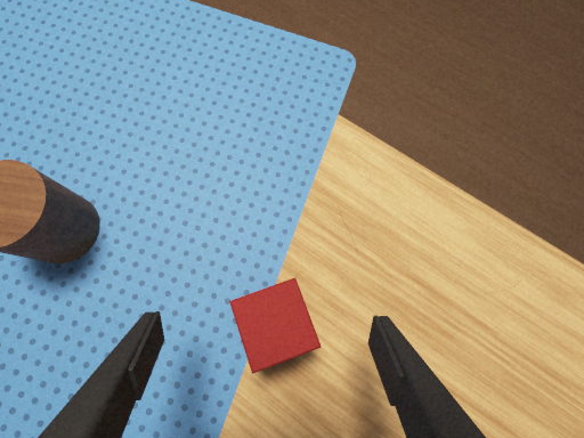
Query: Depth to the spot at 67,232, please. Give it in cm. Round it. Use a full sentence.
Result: Seen from the camera, the spot at 67,232 lies at a depth of 16 cm.
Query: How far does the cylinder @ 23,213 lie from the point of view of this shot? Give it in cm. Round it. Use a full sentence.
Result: The range from the camera to the cylinder @ 23,213 is 13 cm.
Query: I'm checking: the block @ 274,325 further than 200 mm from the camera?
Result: no
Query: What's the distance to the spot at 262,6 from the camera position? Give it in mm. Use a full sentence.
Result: From where the picture was taken, the spot at 262,6 is about 1010 mm away.
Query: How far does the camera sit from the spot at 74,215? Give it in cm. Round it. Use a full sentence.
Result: The distance between the lens and the spot at 74,215 is 16 cm.
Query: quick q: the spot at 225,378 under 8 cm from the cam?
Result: no
